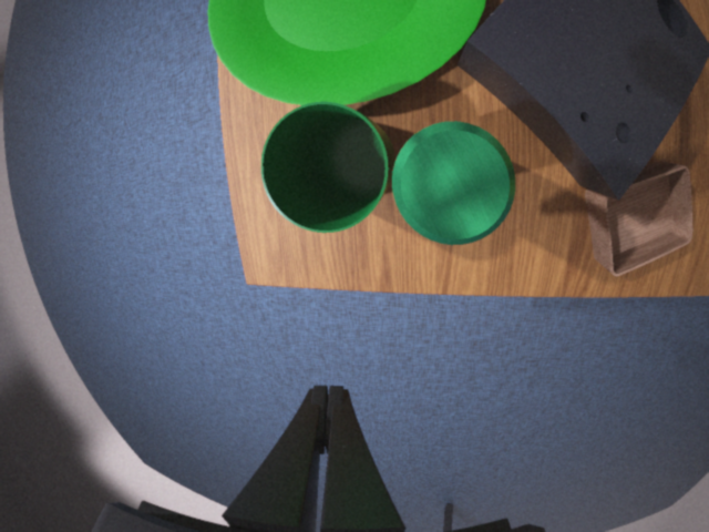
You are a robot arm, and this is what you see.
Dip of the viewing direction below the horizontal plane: 63°
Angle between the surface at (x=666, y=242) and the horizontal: 90°
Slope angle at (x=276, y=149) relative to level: 89°
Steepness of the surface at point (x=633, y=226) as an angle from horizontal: 0°
